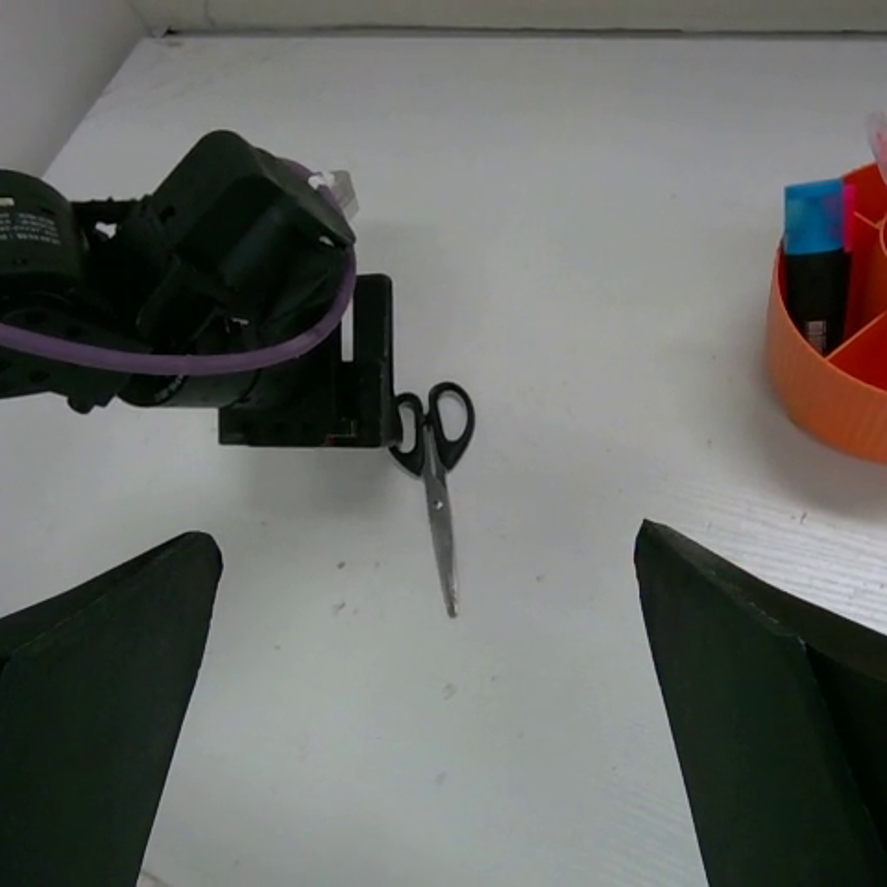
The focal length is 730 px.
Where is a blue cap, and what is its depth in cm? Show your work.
Position in the image: (814, 204)
Endpoints: (814, 182), (814, 252)
Apparent size = 252 - 182 = 70 px
Real size: about 3.3 cm
Depth = focal length * real size / apparent size = 730 * 3.3 / 70 = 34.4 cm
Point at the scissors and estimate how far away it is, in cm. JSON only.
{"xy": [433, 453], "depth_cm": 48.0}
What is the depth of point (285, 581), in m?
0.476
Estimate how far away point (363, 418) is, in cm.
41.0
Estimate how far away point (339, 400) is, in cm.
40.2
